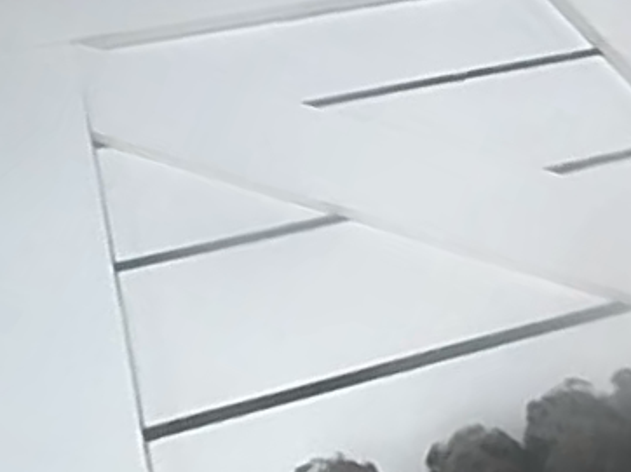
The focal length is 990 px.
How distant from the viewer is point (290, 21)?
320mm

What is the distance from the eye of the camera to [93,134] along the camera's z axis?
0.905ft

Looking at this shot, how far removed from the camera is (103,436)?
20.3cm

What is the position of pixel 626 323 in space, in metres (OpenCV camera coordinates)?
(0.070, 0.019, 0.219)

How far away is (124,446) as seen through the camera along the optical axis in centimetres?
20.1

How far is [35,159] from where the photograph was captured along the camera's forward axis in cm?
26.9

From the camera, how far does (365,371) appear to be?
0.212 meters

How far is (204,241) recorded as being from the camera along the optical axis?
0.245m

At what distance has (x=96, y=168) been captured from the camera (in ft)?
0.874

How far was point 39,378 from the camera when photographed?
0.215 metres
